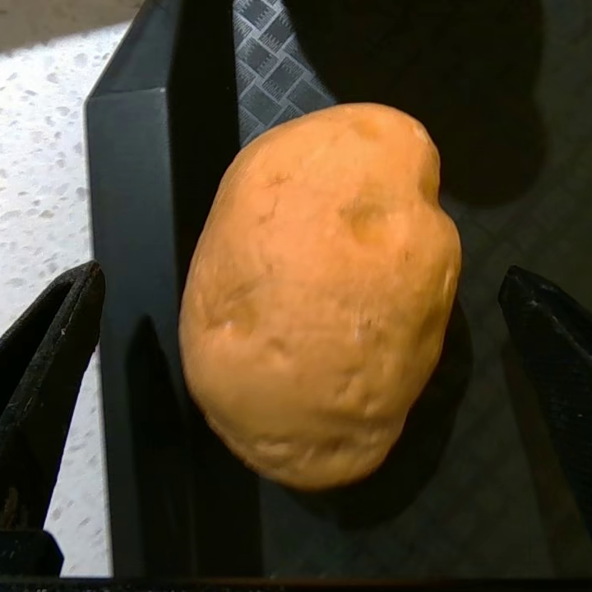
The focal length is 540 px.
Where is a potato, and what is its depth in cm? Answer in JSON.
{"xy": [319, 294], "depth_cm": 10.9}
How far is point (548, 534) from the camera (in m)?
0.152
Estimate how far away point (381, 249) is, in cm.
11.1
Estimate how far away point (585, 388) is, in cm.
8.9
